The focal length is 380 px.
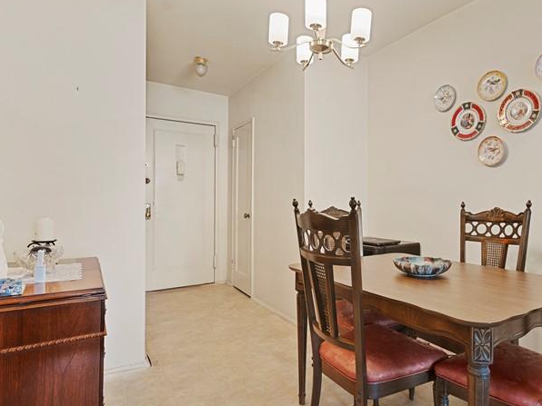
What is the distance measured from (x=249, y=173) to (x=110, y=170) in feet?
6.73

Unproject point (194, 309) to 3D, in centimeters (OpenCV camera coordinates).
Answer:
(-74, 110, 411)

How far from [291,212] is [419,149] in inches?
51.1

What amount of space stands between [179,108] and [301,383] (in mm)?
3850

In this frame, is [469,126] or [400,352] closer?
[400,352]

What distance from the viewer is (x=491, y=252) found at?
2103 millimetres

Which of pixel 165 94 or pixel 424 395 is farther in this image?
pixel 165 94

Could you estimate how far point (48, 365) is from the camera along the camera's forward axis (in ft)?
4.69

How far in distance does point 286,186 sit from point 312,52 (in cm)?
184

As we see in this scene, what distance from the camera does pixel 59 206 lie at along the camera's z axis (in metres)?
2.55

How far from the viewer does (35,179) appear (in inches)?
98.1

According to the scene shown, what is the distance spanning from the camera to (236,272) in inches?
196

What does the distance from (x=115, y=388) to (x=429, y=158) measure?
273 cm

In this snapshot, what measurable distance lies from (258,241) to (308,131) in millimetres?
1449

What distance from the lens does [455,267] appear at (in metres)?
1.95

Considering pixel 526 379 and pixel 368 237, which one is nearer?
pixel 526 379

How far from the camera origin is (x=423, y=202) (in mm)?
3005

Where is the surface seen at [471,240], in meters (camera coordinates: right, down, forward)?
(1.28, 0.24, 2.20)

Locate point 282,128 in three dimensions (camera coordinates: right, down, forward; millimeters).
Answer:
(156, -748, 3810)

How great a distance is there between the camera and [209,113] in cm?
518

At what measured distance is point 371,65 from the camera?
145 inches

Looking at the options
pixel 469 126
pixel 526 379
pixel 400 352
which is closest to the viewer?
pixel 526 379

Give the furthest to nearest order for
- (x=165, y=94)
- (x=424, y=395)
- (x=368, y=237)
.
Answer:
1. (x=165, y=94)
2. (x=368, y=237)
3. (x=424, y=395)
